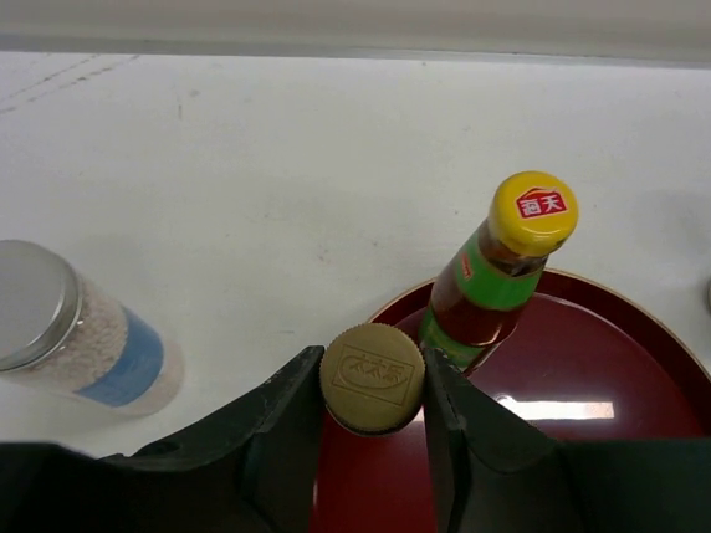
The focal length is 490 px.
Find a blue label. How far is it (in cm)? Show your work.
Position in the image: (133, 373)
Opposite edges: (105, 403), (149, 327)
Size in pixels = sqrt((149 - 105)^2 + (403 - 327)^2) = 88 px
Real size: about 4.9 cm
Distance from the camera = focal length * real size / size in pixels = 490 * 4.9 / 88 = 27.3 cm
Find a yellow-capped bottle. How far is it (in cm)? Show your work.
Position in the image: (481, 292)
Opposite edges: (464, 246), (535, 289)
Size in pixels = sqrt((535 - 464)^2 + (289 - 246)^2) = 83 px
Real size: about 3.8 cm
Distance from the camera = focal length * real size / size in pixels = 490 * 3.8 / 83 = 22.4 cm
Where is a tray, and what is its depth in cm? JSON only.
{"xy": [589, 369], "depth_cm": 36.2}
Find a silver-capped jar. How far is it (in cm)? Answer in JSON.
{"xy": [70, 341], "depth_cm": 21.6}
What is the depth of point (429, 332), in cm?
29.9
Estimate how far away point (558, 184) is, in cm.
18.7
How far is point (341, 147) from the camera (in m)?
0.422
